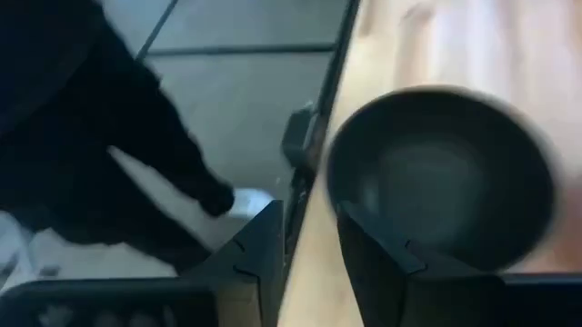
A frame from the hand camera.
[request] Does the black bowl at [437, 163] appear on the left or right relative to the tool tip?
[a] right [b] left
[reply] [a]
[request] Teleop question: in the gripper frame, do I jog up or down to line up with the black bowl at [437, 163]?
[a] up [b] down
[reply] [b]
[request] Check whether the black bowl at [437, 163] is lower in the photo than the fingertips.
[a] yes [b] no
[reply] [b]
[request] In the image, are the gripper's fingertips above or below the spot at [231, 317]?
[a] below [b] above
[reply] [b]
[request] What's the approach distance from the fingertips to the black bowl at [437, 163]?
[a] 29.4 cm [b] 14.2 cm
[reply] [b]
